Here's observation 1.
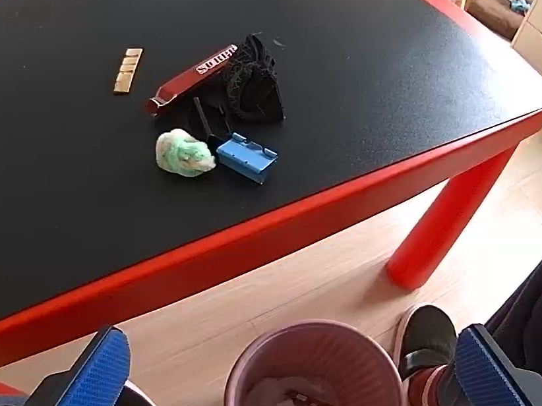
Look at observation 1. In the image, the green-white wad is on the left.
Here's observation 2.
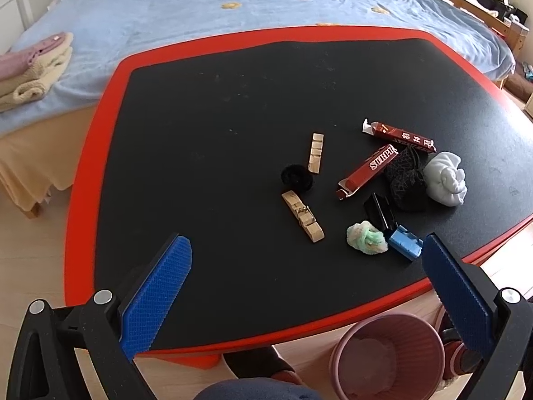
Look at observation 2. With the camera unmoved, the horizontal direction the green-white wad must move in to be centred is left.
